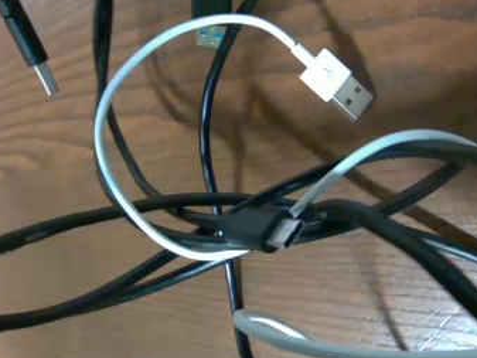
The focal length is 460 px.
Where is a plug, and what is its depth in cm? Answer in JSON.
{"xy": [326, 75], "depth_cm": 16.7}
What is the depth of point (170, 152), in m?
0.243
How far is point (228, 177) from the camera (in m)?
0.218
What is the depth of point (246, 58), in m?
0.206
